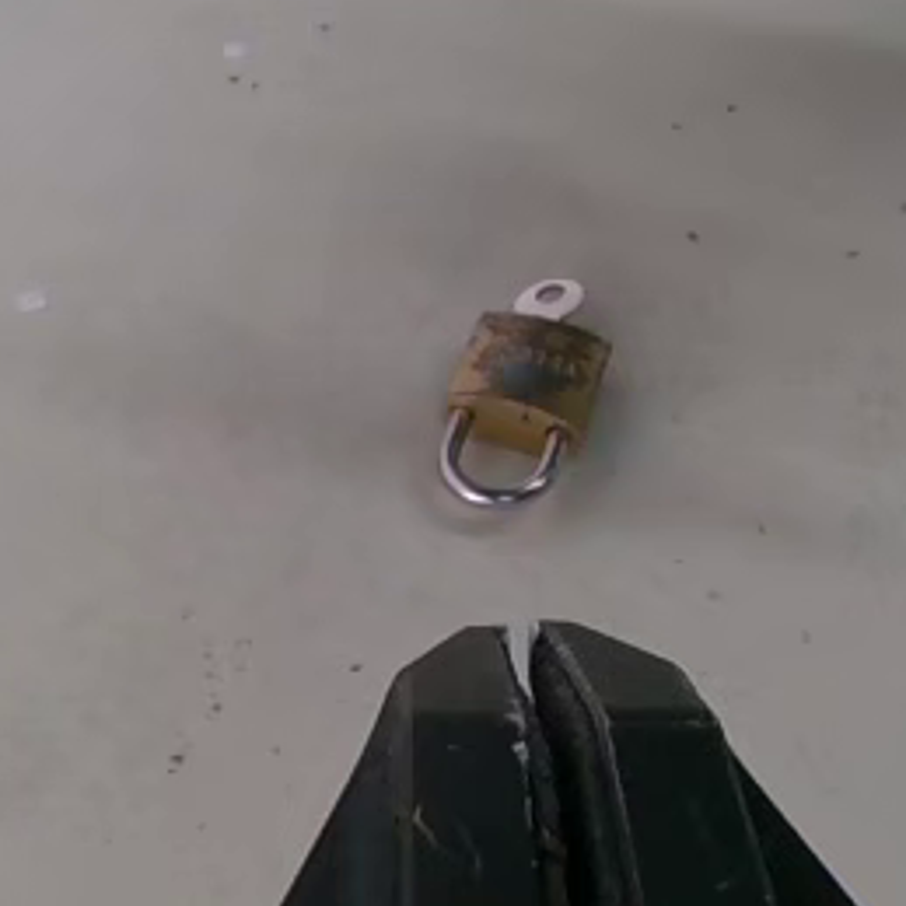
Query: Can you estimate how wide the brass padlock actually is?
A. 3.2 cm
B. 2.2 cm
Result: B
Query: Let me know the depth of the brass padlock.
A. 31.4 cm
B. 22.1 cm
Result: B
